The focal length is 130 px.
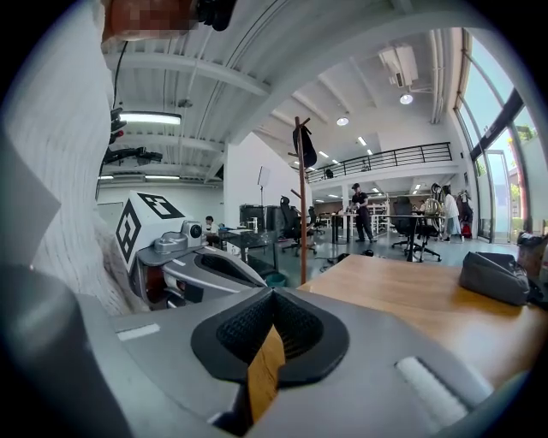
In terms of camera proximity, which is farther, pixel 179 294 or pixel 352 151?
pixel 352 151

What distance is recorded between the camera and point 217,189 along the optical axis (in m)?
5.028

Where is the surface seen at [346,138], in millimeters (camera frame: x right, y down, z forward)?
(3130, -3681, 4601)

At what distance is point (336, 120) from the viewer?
4.187 m

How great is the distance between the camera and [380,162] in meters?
4.385

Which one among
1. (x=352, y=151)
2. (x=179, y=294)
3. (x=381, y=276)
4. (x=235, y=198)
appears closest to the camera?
(x=179, y=294)

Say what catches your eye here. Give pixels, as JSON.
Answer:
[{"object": "bag", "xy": [497, 278]}, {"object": "table", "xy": [412, 304]}]

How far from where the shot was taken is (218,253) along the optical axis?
0.168 metres

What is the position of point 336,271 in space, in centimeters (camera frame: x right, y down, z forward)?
(31.1, 24.4, 58.3)

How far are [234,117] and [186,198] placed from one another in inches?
144.87

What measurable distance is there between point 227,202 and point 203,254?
8.805 feet

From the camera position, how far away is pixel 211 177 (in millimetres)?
4420

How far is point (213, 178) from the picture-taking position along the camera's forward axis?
4.561 m

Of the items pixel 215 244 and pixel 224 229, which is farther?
pixel 215 244

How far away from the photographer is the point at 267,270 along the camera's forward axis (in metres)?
1.606

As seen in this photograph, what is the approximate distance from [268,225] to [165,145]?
323.0 cm

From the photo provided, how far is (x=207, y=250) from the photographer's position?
16.5 centimetres

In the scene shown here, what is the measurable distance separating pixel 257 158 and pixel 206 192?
2752 millimetres
